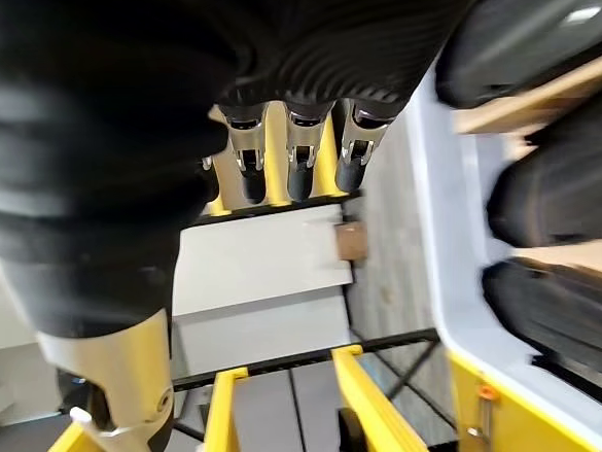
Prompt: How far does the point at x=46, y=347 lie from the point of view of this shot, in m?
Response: Around 0.057 m.

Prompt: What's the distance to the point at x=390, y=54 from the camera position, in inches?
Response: About 3.0 in.

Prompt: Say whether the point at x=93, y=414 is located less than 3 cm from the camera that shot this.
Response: No

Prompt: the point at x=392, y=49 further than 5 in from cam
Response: No

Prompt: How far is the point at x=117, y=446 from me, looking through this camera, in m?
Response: Estimated at 0.065 m.

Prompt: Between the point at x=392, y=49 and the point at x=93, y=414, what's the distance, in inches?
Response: About 3.7 in apart.

